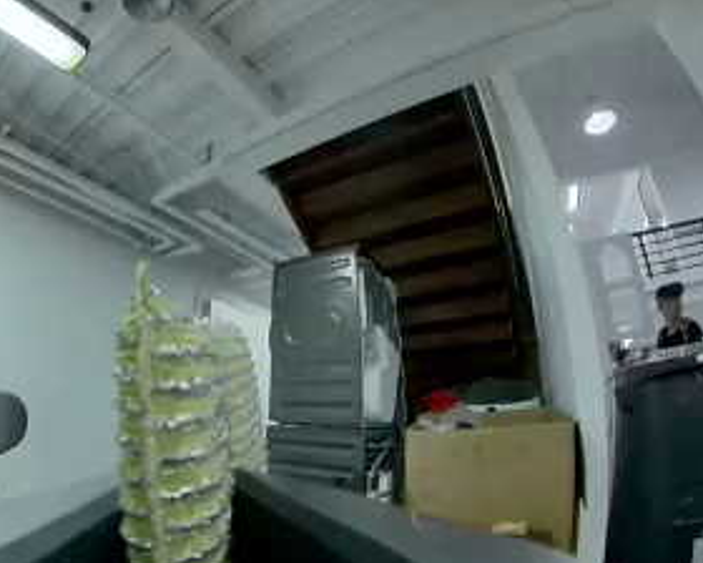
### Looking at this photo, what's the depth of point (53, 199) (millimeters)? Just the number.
2002

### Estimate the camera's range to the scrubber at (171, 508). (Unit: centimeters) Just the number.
6

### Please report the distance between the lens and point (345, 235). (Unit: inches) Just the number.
106

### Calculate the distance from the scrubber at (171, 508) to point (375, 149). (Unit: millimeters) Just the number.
2372

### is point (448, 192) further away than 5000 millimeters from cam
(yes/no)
No.

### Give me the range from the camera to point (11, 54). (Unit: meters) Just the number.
1.29

